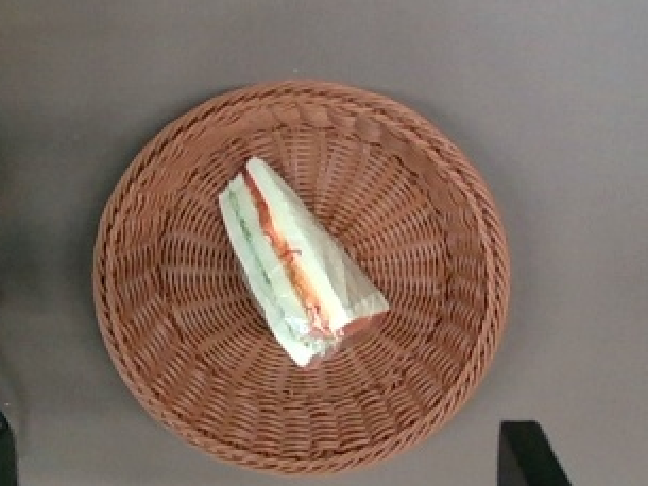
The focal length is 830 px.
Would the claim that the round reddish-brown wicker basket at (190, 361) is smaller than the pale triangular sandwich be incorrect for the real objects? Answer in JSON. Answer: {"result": "yes"}
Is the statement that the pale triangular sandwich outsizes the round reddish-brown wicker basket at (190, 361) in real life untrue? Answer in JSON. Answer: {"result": "yes"}
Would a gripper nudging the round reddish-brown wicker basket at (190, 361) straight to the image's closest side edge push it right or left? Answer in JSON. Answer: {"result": "left"}
